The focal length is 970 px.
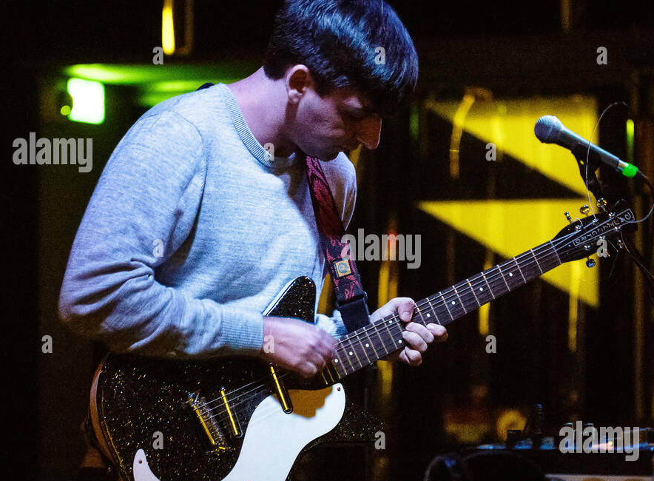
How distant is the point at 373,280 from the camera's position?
4.50 meters

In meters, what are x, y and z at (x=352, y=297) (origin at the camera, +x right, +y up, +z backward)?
(0.06, -0.13, -2.16)

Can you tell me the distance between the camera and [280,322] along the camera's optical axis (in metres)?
1.91

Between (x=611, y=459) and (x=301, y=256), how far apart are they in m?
0.75

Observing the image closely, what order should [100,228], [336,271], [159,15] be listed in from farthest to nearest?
[159,15], [336,271], [100,228]

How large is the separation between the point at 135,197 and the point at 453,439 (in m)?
2.89

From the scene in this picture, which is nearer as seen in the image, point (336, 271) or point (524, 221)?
point (336, 271)

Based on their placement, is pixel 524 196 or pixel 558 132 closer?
pixel 558 132

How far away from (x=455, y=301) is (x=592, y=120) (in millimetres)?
2551

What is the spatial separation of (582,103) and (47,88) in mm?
2371

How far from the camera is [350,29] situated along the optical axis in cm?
197

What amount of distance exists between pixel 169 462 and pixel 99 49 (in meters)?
2.59

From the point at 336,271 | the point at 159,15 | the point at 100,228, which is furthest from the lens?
the point at 159,15

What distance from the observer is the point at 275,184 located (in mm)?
2030

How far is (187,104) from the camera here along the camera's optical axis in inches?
77.0

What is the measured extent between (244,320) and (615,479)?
737 mm

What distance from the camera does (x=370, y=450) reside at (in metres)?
3.12

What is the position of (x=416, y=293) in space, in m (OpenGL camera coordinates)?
(0.42, -0.25, -4.53)

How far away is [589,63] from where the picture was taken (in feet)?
13.9

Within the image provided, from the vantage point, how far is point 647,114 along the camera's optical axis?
4.41 metres

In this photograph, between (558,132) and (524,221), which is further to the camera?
(524,221)

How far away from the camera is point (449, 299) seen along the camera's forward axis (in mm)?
2162

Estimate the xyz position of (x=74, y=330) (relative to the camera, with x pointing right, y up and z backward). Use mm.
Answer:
(-464, -166, -1814)
